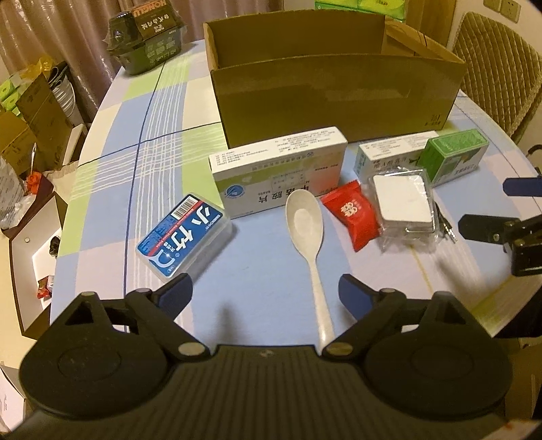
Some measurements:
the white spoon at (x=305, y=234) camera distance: 0.233 m
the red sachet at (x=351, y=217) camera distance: 0.226 m
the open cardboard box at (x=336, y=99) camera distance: 0.241 m
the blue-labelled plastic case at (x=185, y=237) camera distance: 0.210 m
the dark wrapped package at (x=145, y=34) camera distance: 0.412 m
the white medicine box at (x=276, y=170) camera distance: 0.215 m
